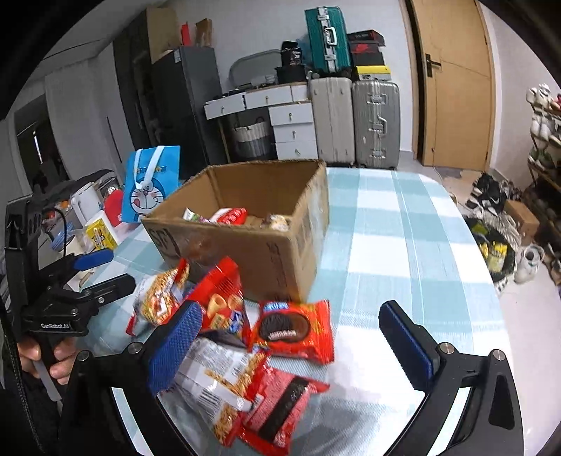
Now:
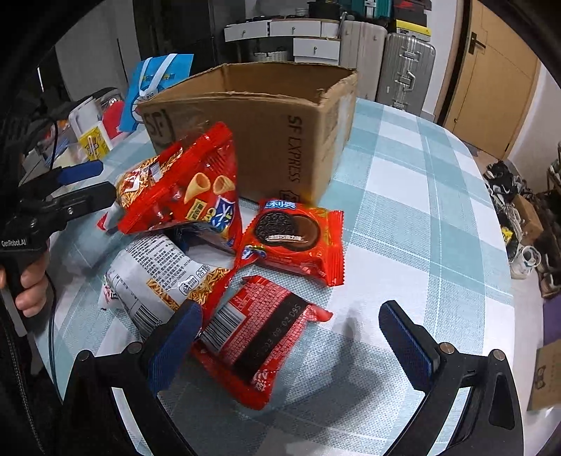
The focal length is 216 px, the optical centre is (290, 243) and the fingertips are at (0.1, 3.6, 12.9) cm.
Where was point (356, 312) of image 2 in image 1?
[348, 379]
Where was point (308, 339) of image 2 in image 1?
[313, 406]
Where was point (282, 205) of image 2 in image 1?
[277, 307]
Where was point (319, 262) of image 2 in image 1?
[313, 348]
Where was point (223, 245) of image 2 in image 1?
[238, 343]
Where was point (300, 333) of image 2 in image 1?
[306, 403]
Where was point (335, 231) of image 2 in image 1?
[323, 319]
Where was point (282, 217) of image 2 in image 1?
[278, 317]
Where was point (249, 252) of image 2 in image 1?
[257, 349]
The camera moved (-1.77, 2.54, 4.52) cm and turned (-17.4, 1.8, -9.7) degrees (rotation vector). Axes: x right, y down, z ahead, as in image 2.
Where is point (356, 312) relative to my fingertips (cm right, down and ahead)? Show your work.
Match in image 1: (348, 379)
Lens distortion: too large to triangulate
Depth by eye: about 15.2 cm
Right of the camera: about 4.9 cm
Down from the camera: about 5.2 cm
Offset = (right, down, depth) - fingertips = (4.9, 5.2, 15.2) - (0.1, 3.6, 12.9) = (4.8, 1.6, 2.3) cm
Between the fingers? no
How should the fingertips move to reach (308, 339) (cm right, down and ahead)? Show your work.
Match in image 1: (313, 406)
Lens distortion: too large to triangulate
Depth by eye: about 14.2 cm
Right of the camera: about 1.3 cm
Down from the camera: about 6.8 cm
Offset = (right, down, depth) - fingertips = (1.3, 6.8, 14.2) - (0.1, 3.6, 12.9) = (1.2, 3.2, 1.3) cm
Between the fingers? no
